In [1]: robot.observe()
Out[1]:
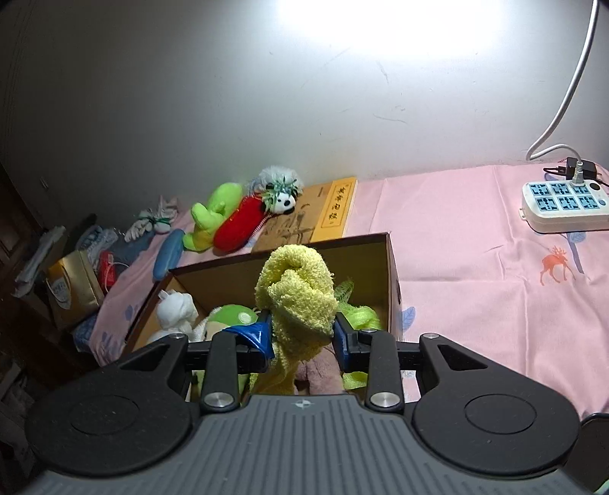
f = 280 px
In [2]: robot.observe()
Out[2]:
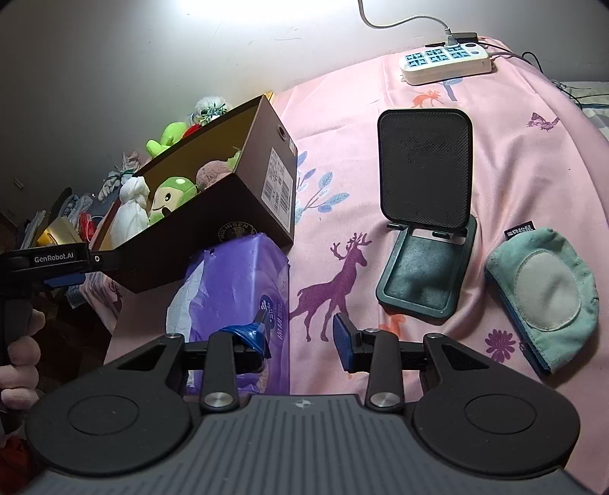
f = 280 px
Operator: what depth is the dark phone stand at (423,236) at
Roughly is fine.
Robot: Approx. 248 millimetres.
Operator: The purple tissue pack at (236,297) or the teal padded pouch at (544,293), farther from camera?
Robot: The purple tissue pack.
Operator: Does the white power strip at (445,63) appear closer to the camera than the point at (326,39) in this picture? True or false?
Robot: True.
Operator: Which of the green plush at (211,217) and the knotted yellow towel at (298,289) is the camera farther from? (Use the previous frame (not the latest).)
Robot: The green plush.
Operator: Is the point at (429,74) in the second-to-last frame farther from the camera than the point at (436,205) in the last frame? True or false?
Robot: True.
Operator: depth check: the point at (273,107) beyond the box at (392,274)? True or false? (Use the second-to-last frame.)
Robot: True.
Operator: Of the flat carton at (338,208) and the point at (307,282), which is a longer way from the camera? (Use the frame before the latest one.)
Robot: The flat carton at (338,208).
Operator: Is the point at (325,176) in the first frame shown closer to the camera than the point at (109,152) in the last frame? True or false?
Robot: True.
